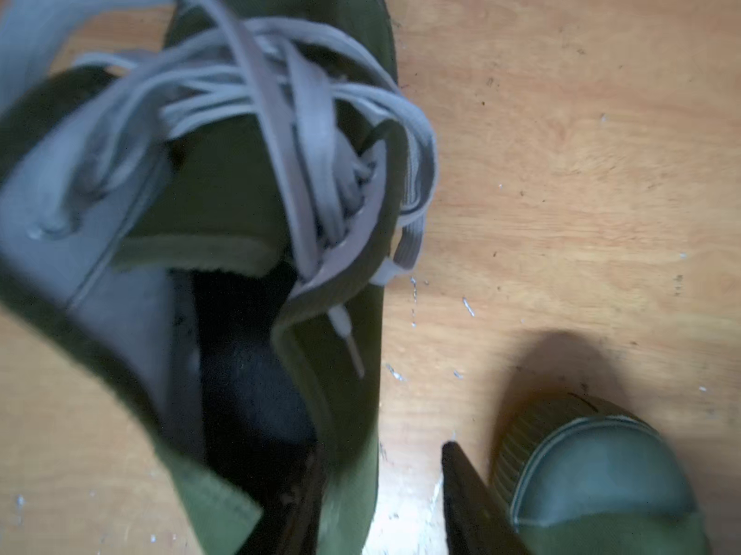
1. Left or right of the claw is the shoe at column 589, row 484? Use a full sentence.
Relative to my fingers, the shoe at column 589, row 484 is on my right.
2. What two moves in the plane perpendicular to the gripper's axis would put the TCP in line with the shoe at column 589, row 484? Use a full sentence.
The in-plane displacement from the gripper axis to the shoe at column 589, row 484 amounts to 9.3 cm to the right and 4.7 cm down.
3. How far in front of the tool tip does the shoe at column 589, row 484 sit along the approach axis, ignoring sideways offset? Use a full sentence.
The remaining forward travel before the fingers are even with the shoe at column 589, row 484 is 2.0 cm.
